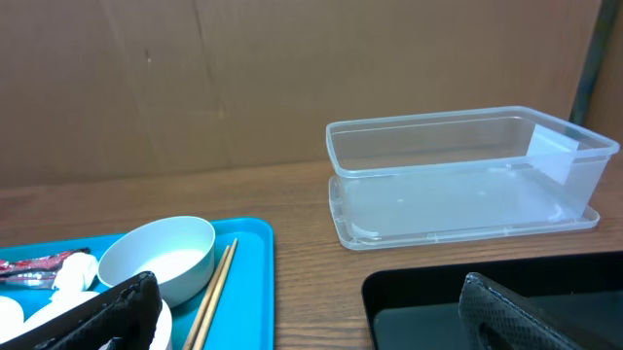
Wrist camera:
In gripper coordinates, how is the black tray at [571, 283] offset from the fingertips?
Right: 9.7 inches; down: 5.7 inches; forward: 6.1 inches
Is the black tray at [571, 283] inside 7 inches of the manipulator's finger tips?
No
